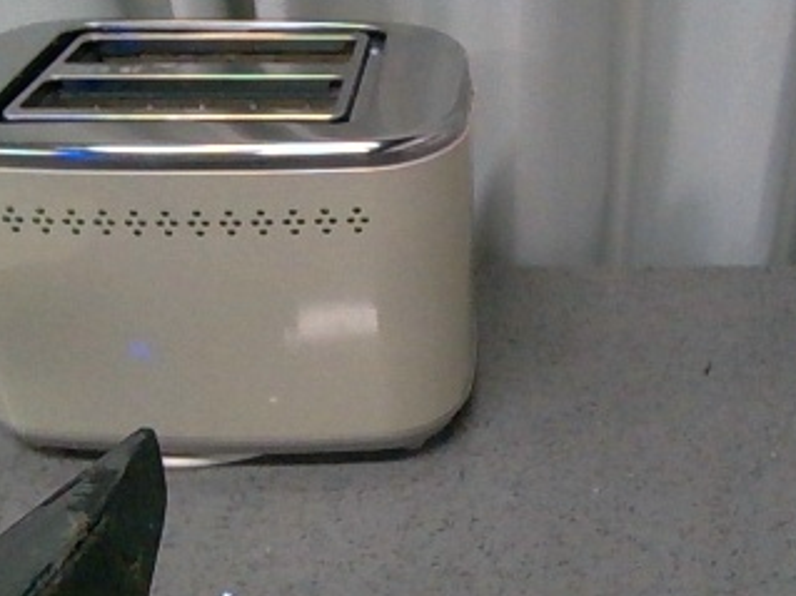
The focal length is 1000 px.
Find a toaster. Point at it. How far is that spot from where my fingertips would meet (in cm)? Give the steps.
Where the fingertips would meet: pixel (548, 458), depth ≈ 10.0 cm
Toaster: pixel (200, 223), depth ≈ 41.8 cm
Forward = object depth - fingertip depth = 41.8 - 10.0 = 31.8 cm
Right of the fingertips ≈ -12.1 cm
Down from the fingertips ≈ -2.7 cm
Total distance = √(forward² + right² + down²) = √(31.8² + (-12.1)² + (-2.7)²) = 34.1 cm
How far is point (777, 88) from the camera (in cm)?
60.0
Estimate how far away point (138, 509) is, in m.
0.092
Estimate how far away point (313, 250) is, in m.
0.426
